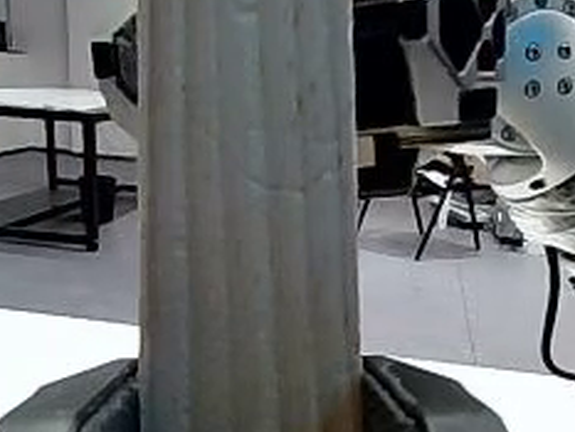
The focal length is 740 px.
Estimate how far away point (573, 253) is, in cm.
30.9
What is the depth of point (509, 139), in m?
0.283
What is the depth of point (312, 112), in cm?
9.2
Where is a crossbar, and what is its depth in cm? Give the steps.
Position in the image: (252, 181)
Edges: (141, 234), (356, 234)
Apparent span = 356 - 141 = 215 px
Real span: about 2.7 cm
Distance from the camera = focal length * real span / apparent span = 740 * 2.7 / 215 = 9.3 cm
